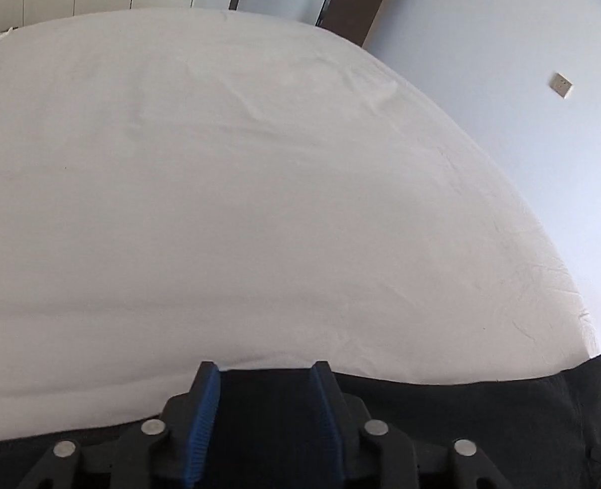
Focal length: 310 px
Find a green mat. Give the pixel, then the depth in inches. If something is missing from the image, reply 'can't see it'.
can't see it
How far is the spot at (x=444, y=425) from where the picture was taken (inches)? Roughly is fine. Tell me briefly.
7 inches, roughly.
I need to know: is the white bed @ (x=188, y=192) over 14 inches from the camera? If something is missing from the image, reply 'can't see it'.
No.
